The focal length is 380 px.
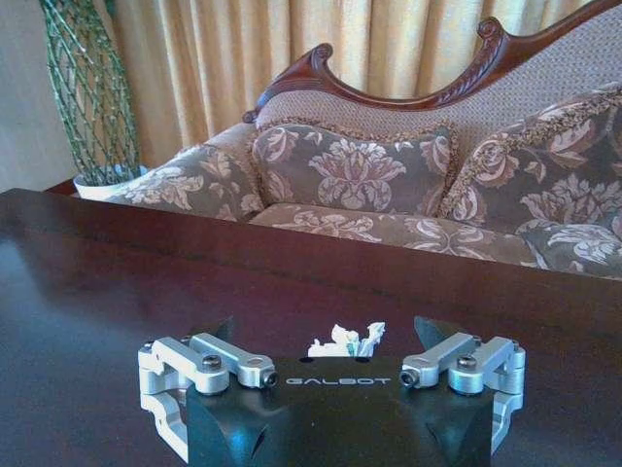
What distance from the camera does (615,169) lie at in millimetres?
1020

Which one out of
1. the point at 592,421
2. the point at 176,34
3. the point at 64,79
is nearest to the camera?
the point at 592,421

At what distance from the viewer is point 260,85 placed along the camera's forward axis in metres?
2.094

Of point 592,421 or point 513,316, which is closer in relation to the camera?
point 592,421

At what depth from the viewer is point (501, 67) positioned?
1.264 meters

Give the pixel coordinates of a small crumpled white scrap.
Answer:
[348,340]

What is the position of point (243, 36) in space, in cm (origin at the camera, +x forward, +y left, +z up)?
(199.2, 33.0, 104.7)

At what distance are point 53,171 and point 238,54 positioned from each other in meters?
1.389

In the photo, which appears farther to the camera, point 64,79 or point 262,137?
point 64,79

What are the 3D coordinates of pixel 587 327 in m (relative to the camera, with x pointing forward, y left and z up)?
(0.264, -0.197, -0.065)

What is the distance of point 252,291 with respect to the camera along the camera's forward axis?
0.312m

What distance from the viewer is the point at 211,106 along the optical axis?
2185mm

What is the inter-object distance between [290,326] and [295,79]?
4.525 ft

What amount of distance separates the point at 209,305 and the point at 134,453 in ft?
0.381

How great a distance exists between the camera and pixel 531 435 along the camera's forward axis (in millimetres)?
200

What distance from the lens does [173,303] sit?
11.93 inches

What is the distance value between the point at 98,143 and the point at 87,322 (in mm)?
1679

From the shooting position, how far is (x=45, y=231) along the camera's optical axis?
16.32 inches
